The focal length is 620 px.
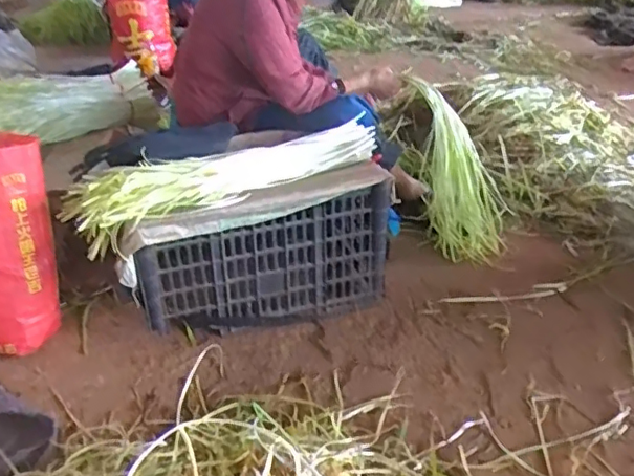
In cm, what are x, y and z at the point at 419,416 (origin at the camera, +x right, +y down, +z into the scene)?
(17.8, 30.9, 107.2)

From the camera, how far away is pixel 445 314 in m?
1.326

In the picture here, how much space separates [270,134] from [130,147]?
0.341 metres

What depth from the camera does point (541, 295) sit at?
4.565 feet

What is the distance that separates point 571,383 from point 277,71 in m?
0.870

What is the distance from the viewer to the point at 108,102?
5.485ft

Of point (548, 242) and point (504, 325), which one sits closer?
point (504, 325)

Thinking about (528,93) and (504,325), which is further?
(528,93)

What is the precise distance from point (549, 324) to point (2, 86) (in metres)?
1.380

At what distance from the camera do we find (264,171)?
1.212 metres

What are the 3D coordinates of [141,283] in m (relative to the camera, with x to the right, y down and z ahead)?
(-0.318, 0.083, 1.125)

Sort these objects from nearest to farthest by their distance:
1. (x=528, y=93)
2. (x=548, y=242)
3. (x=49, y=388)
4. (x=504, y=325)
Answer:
1. (x=49, y=388)
2. (x=504, y=325)
3. (x=548, y=242)
4. (x=528, y=93)

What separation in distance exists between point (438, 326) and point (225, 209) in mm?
501

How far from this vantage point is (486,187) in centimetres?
159.7

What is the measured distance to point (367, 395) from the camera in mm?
1112

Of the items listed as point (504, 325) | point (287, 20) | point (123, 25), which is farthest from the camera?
point (123, 25)

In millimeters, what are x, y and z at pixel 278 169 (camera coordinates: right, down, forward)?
(-77, -136, 1224)

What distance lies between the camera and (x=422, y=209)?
1.654m

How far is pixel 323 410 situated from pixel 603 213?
1024mm

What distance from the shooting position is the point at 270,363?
46.78 inches

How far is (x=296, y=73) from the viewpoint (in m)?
1.390

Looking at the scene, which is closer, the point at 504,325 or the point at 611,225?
the point at 504,325

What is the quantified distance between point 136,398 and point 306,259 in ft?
1.337
